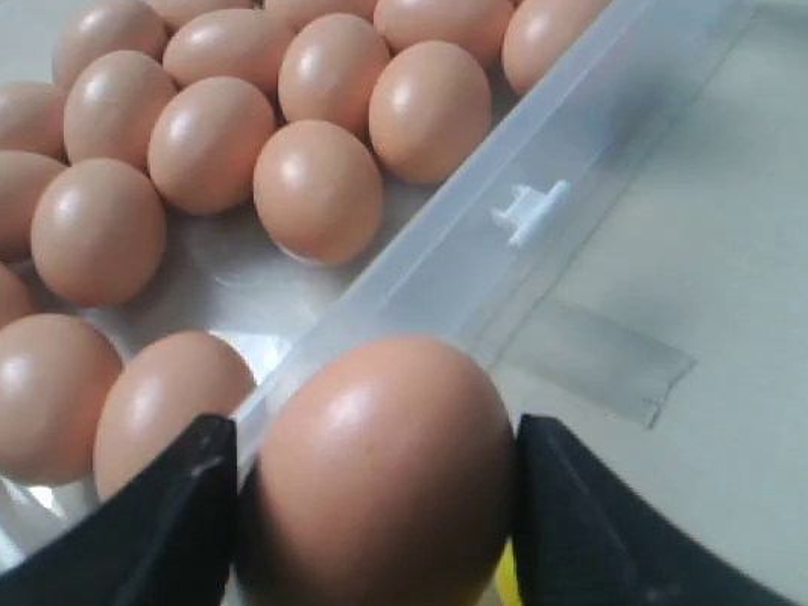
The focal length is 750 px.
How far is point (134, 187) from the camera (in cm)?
25.7
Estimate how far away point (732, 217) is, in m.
0.26
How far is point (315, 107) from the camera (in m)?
0.27
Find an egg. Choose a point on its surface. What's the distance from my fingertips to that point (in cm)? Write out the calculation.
Where the fingertips would meet: at (380, 468), depth ≈ 12.0 cm
Egg: at (377, 497), depth ≈ 10.0 cm
Forward = object depth - fingertip depth = 10.0 - 12.0 = -2.0 cm
Right of the fingertips ≈ 0.0 cm
Down from the fingertips ≈ -0.2 cm
Straight-line distance = √(forward² + right² + down²) = √((-2.0)² + 0.0² + (-0.2)²) = 2.0 cm
